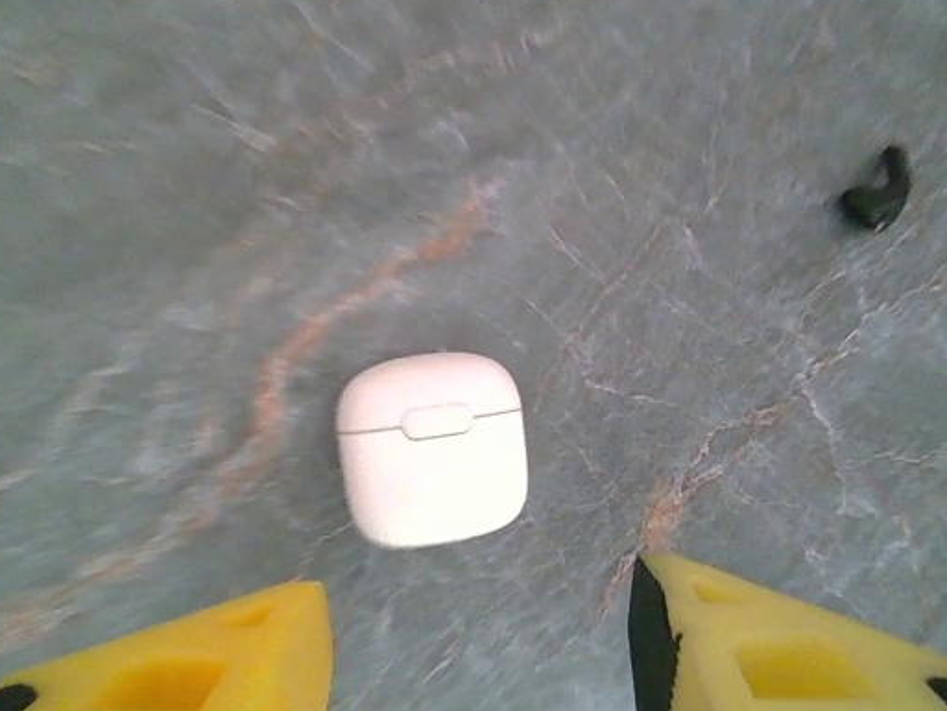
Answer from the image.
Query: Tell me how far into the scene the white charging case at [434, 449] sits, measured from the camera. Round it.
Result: 17 centimeters
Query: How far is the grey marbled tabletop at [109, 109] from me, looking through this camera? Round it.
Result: 18 centimeters
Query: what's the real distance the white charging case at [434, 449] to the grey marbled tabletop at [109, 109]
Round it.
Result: 11 centimeters
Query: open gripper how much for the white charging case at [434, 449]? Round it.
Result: 5 centimeters
